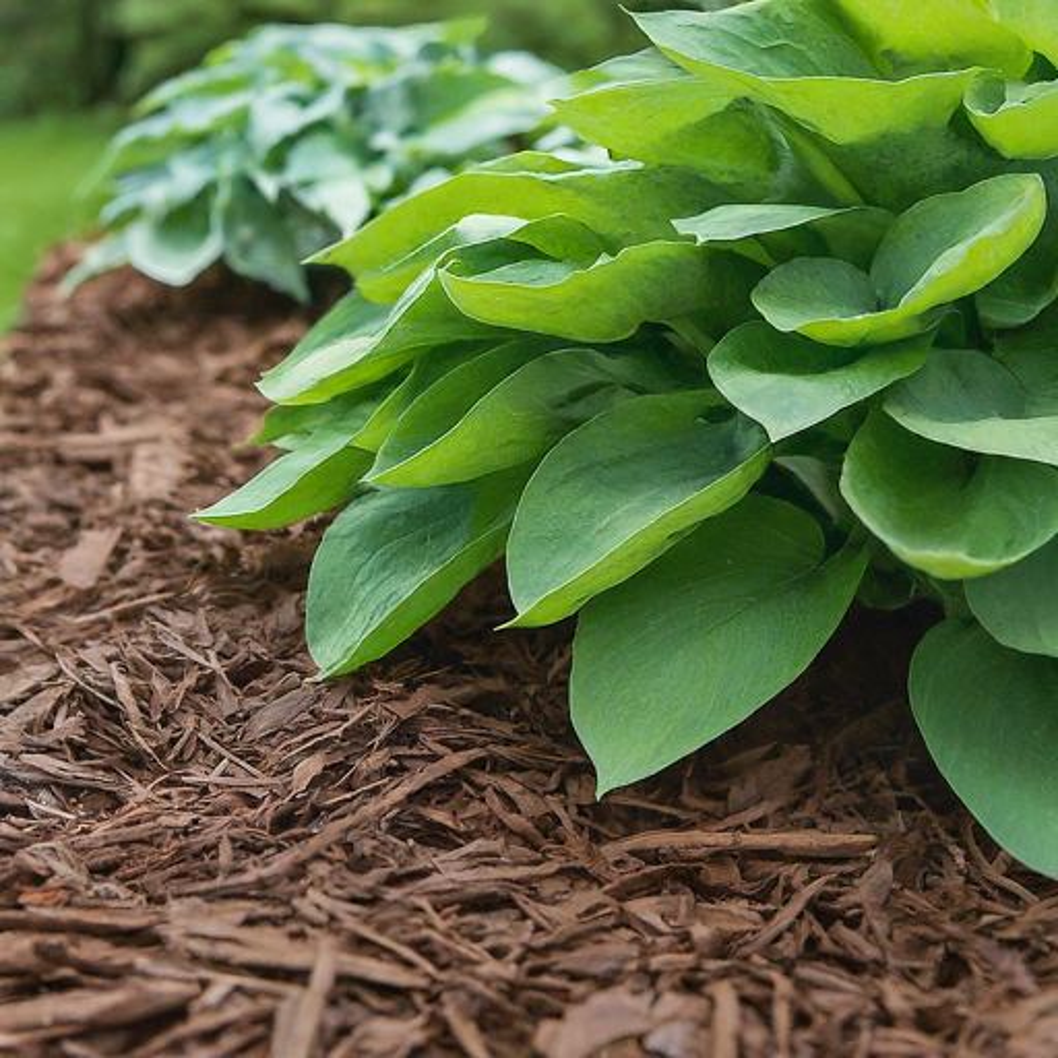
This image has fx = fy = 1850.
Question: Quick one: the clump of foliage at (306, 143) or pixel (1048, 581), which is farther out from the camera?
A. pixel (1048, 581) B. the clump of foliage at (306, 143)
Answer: B. the clump of foliage at (306, 143)

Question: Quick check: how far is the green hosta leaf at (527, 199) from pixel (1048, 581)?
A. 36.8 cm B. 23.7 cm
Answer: A. 36.8 cm

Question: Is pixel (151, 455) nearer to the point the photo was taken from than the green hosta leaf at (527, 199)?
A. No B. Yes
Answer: A. No

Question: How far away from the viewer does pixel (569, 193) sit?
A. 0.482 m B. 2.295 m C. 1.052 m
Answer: C. 1.052 m

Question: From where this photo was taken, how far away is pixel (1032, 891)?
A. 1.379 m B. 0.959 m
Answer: B. 0.959 m

